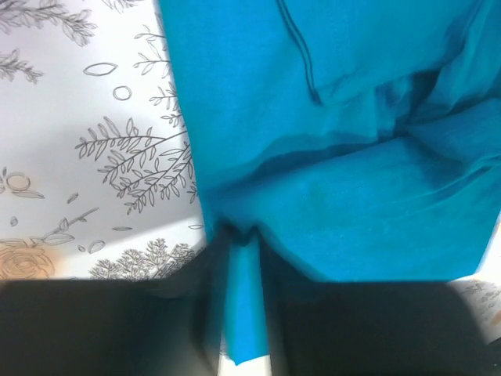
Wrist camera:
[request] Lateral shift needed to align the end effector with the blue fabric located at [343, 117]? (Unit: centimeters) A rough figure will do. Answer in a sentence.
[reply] The lateral shift required before the jaws line up with the blue fabric located at [343, 117] is 5 cm to the right.
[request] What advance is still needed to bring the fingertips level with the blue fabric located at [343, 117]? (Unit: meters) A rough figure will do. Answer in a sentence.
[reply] Along the tool axis, the blue fabric located at [343, 117] sits beyond the tool tip by 0.05 m.
